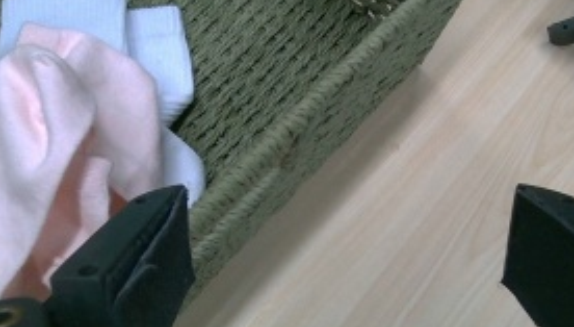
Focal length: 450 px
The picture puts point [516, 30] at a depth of 33.5 centimeters.
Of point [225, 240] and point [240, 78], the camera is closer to point [225, 240].
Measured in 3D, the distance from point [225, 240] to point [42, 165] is 7.7 centimeters.
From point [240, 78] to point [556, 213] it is 22.8 centimeters.
